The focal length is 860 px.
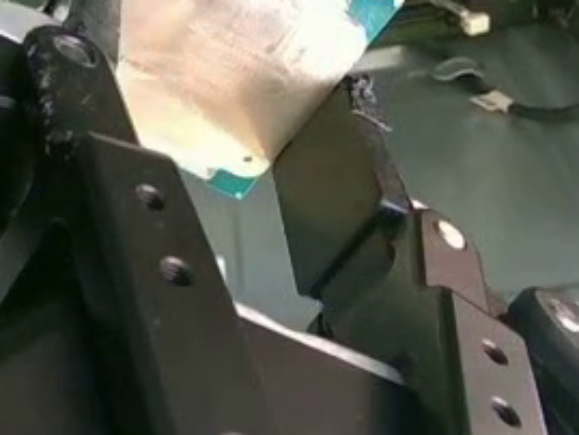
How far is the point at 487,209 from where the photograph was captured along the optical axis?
27.9cm

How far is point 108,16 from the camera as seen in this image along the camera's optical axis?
0.409ft

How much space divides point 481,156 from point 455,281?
0.190 m

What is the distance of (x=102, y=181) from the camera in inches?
3.32

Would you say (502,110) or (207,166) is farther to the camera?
(502,110)

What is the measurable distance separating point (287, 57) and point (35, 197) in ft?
0.201

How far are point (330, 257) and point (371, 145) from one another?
1.8 centimetres

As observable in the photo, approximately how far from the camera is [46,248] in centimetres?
9.0

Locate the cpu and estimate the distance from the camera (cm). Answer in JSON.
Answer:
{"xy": [233, 39], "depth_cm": 14.1}

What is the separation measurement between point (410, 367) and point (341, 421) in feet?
0.056

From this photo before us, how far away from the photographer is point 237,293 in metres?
0.257

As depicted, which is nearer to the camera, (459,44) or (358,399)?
(358,399)

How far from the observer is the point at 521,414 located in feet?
0.304

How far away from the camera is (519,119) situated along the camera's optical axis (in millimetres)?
307

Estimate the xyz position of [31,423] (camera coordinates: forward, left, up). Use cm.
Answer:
(6.7, 2.0, -1.6)

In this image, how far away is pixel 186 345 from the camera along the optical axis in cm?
7.3

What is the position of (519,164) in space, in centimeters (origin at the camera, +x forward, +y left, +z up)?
(29.1, -7.4, 1.8)

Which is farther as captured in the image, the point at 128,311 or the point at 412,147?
the point at 412,147
